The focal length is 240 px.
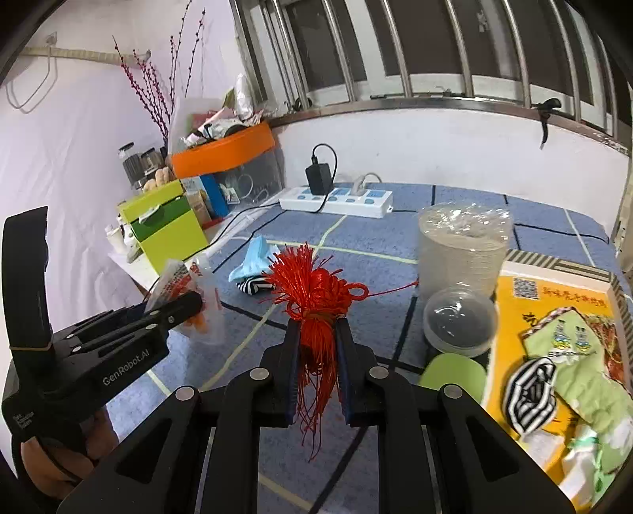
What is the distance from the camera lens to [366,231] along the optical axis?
0.409 metres

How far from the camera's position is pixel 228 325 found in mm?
306

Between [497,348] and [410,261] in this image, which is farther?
[410,261]

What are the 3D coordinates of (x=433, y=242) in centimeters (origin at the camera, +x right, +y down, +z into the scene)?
(10.3, -2.0, 19.4)

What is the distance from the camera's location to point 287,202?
555 millimetres

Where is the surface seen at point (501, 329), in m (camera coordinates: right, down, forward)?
(0.201, 0.069, 0.199)

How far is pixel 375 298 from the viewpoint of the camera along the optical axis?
0.286 meters

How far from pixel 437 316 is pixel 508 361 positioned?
0.338 ft

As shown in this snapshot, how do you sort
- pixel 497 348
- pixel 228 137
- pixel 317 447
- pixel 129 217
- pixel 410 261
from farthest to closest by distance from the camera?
pixel 228 137, pixel 129 217, pixel 410 261, pixel 497 348, pixel 317 447

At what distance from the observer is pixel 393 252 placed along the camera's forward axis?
1.137 ft

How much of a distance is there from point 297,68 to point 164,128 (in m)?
0.528

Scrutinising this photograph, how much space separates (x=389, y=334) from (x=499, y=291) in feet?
0.514

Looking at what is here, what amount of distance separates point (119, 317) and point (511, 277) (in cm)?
43.0

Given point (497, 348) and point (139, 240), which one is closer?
point (497, 348)

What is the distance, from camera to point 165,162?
2.913 feet

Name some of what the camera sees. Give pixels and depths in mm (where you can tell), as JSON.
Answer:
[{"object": "red tassel knot", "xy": [317, 293], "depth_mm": 118}, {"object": "pale green printed cloth", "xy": [574, 348]}, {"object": "yellow tray", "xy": [510, 328], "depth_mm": 194}]

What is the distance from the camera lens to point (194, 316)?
0.176 meters

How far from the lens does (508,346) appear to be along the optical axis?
179 mm
